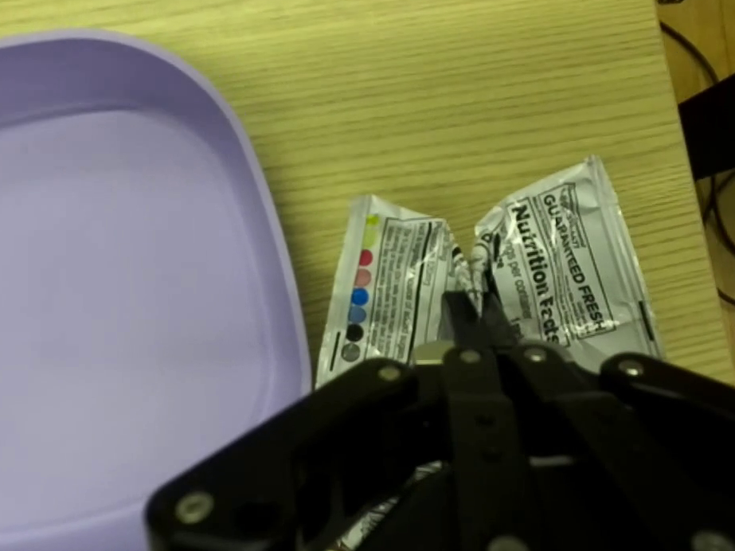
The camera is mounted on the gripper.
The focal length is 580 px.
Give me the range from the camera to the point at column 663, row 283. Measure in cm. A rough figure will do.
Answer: 23 centimetres
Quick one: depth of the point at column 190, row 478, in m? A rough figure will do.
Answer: 0.09 metres
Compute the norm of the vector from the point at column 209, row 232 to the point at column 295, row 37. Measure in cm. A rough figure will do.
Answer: 8 centimetres
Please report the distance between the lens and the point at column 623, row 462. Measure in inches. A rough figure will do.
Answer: 3 inches
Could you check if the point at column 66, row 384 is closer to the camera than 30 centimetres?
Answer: yes
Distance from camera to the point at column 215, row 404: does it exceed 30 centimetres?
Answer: no
